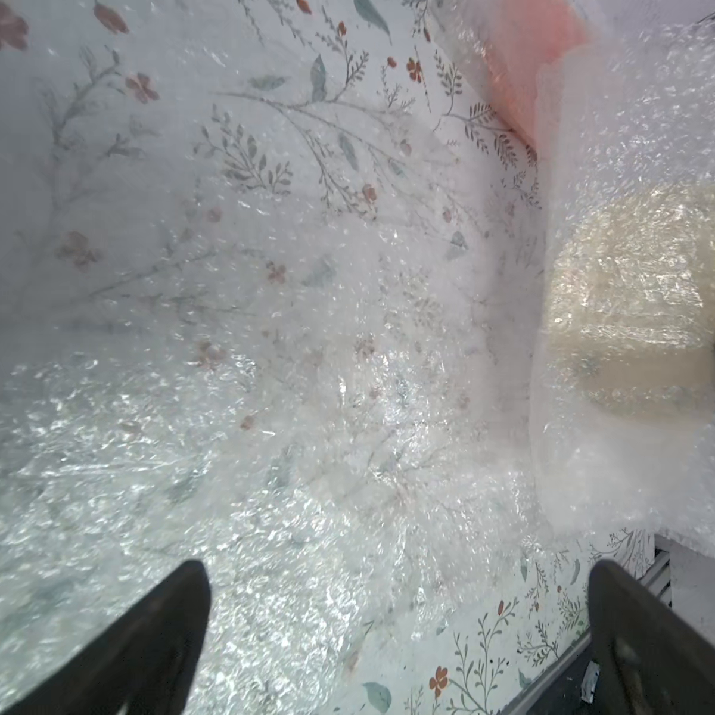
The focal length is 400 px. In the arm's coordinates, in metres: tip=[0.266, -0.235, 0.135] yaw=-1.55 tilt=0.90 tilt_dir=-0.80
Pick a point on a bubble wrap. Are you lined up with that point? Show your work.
Bubble wrap: pixel (688, 120)
Spot straight below the gripper: (228, 490)
Offset right in the image ≈ 0.239 m
Offset up in the image ≈ 0.212 m
Image right, in the arm's axes = (cos(yaw), sin(yaw)) = (cos(-1.55), sin(-1.55)) = (0.021, -1.000)
Image up, in the arm's axes = (-sin(yaw), cos(yaw)) = (1.000, 0.021)
Move = offset right · image right + offset up · image up = 0.239 · (0.021, -1.000) + 0.212 · (1.000, 0.021) = (0.217, -0.235) m
New position = tip + move = (0.266, -0.235) + (0.217, -0.235) = (0.483, -0.470) m
Distance to move = √(0.217² + (-0.235)²) = 0.320 m
Lined up (within 0.02 m)? 0.320 ≥ 0.02, so no
